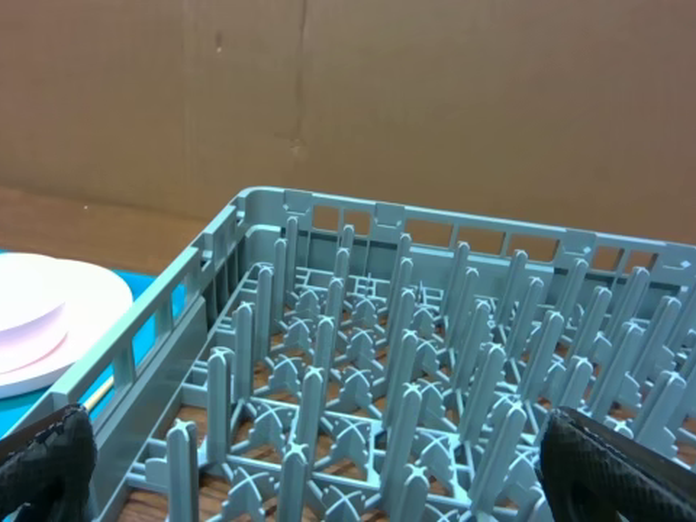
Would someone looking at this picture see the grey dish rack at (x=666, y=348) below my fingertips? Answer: no
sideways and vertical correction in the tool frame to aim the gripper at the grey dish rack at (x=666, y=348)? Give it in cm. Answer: right: 29.8 / down: 16.5
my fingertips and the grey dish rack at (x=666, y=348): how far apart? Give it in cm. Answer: 43.0
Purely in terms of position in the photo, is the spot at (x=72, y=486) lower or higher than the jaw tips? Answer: lower
